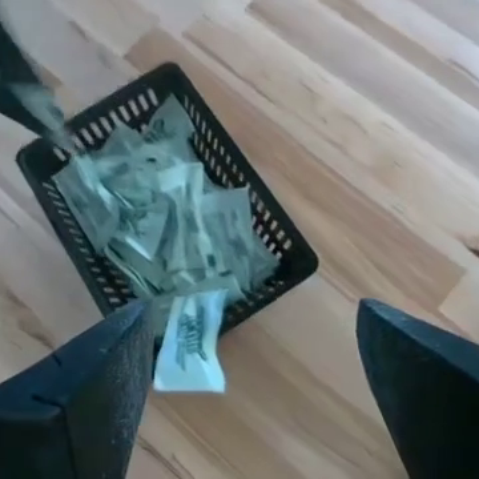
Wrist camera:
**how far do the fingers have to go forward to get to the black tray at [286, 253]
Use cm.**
13.3 centimeters.

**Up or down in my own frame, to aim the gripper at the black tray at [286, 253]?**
Down.

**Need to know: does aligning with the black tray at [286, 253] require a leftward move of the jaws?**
No.

